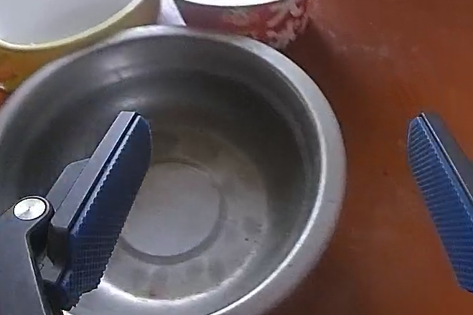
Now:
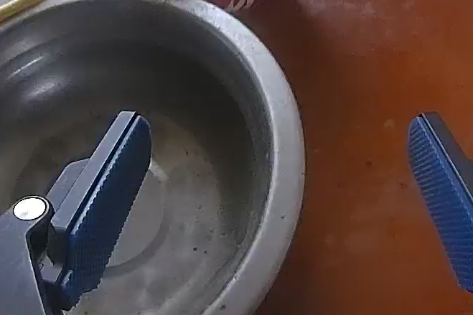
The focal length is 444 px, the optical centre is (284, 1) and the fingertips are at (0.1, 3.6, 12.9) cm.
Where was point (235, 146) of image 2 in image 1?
[281, 158]
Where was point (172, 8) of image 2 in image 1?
[231, 45]
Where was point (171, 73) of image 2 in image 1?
[227, 99]
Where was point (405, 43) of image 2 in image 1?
[413, 79]
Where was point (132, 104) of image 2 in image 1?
[189, 124]
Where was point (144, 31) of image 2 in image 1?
[205, 64]
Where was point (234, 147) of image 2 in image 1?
[280, 159]
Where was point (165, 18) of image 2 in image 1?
[225, 53]
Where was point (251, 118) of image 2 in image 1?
[300, 133]
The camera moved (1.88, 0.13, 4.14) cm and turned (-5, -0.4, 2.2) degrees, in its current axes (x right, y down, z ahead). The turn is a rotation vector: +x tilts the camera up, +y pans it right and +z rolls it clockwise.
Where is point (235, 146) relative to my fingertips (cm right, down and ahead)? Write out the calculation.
Match in image 1: (281, 158)
Lens distortion: small
Corrected for the turn = (281, 158) rotated by (5, 0.4, -2.2) degrees = (289, 116)
Parallax in x = 289 - 235 = 54 px
Pixels from centre = 289 - 284 = 5 px
Depth = (focal length · move right - pixels from centre · move ahead) / parallax = (444 · 1.88 - 5 · 4.14) / 54 = (834.72 - 20.7) / 54 = 814.02 / 54 = 15.1 cm
Right of the camera ≈ -1.7 cm
Down from the camera ≈ 5.2 cm
From the fingertips = (right, down, depth) - fingertips = (-1.7, 5.2, 15.1) - (0.1, 3.6, 12.9) = (-1.8, 1.6, 2.2) cm
Between the fingers? no
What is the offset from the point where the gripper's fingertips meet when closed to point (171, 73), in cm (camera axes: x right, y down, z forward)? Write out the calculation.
Match in image 1: (227, 99)
Lens distortion: small
Corrected for the turn = (227, 99) rotated by (5, 0.4, -2.2) degrees = (234, 61)
Parallax in x = 234 - 171 = 63 px
Pixels from centre = 234 - 284 = -50 px
Depth = (focal length · move right - pixels from centre · move ahead) / parallax = (444 · 1.88 - (-50) · 4.14) / 63 = (834.72 - (-207)) / 63 = 1041.72 / 63 = 16.5 cm
Right of the camera ≈ -4.3 cm
Down from the camera ≈ 2.8 cm
From the fingertips = (right, down, depth) - fingertips = (-4.3, 2.8, 16.5) - (0.1, 3.6, 12.9) = (-4.4, -0.8, 3.6) cm
Between the fingers? no
